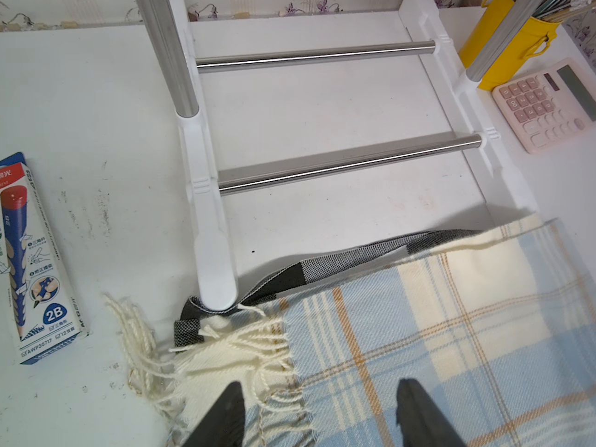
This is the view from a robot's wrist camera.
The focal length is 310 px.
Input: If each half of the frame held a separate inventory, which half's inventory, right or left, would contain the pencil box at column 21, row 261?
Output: Left
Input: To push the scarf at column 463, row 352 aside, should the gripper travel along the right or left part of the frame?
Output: Right
